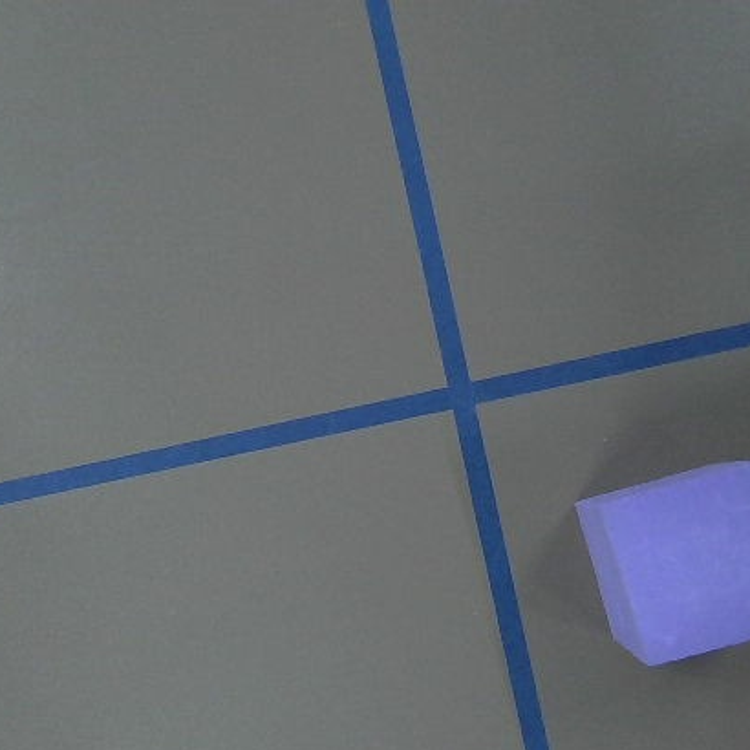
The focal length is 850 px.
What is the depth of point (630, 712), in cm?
36.0
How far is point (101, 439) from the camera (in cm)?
38.4
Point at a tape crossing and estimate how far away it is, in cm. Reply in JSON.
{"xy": [461, 394], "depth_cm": 37.1}
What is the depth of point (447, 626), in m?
0.368
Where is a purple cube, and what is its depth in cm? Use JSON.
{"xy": [697, 557], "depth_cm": 30.0}
